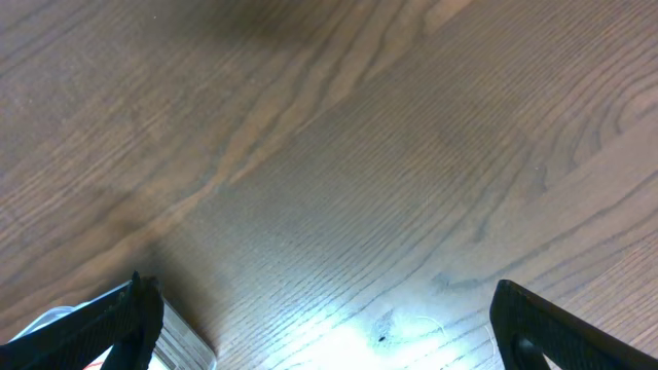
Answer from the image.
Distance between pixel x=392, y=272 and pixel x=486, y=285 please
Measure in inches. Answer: 3.5 inches
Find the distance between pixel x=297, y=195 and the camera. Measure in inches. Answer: 11.8 inches
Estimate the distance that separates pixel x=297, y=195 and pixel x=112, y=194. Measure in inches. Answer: 6.5 inches
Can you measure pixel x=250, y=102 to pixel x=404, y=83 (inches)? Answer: 5.4 inches
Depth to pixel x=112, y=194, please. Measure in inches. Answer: 11.7 inches
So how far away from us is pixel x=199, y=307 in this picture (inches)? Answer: 11.9 inches
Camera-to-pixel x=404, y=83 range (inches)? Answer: 11.7 inches
